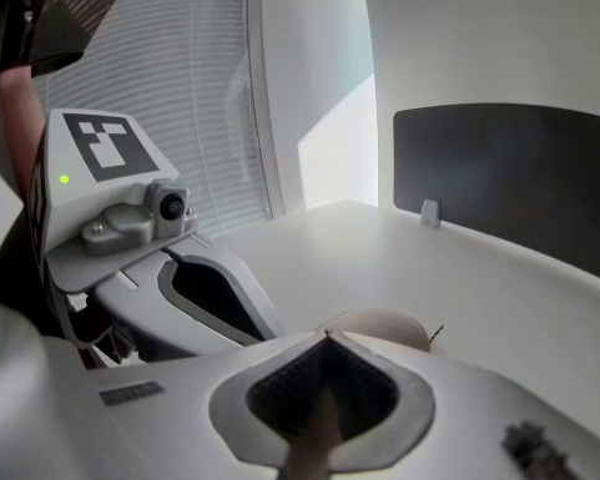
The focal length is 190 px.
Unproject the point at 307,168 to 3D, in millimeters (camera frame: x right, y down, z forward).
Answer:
(20, -224, 570)

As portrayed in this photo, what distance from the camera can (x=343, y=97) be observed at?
521mm

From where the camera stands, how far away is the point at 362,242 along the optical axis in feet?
1.165

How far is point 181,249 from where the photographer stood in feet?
0.374

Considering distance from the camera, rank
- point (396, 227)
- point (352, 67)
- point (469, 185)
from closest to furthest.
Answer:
point (469, 185), point (396, 227), point (352, 67)

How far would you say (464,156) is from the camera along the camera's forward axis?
23.9 centimetres

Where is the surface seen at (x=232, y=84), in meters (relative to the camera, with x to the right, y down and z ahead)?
(-0.194, -0.412, 0.414)

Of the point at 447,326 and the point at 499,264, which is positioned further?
the point at 499,264

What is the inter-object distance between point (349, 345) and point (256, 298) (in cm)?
6.2

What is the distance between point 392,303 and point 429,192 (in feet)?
0.887

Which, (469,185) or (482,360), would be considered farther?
(469,185)

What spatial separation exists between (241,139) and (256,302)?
50.3 centimetres

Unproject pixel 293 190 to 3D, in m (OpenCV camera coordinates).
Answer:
(-0.021, -0.155, 0.577)

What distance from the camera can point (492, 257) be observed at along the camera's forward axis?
21.5 centimetres

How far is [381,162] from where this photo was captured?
1.976 ft

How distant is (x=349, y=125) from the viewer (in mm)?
563

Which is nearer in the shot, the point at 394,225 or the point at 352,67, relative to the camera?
the point at 394,225

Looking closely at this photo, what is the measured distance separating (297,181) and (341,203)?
0.162 metres

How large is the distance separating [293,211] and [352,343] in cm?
53.3

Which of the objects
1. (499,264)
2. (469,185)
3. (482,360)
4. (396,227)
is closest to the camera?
(482,360)

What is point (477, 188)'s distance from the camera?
23.8 cm

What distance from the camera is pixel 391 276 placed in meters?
0.251

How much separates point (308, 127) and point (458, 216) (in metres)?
0.477
